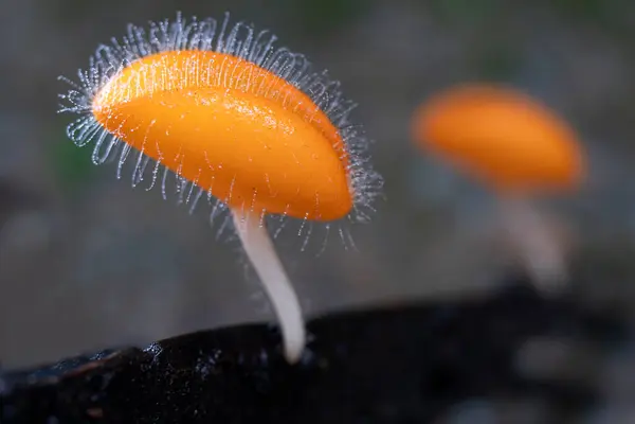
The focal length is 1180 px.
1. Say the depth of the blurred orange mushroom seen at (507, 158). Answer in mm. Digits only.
113
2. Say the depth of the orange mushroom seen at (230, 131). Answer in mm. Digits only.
65
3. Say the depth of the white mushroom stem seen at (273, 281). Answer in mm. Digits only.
77
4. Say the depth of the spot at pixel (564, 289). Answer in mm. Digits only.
120
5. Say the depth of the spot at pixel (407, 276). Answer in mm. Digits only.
130
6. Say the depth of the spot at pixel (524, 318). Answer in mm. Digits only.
115
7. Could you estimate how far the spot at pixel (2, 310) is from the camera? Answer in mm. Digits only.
112
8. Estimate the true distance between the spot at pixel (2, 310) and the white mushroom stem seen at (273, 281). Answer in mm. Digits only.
45
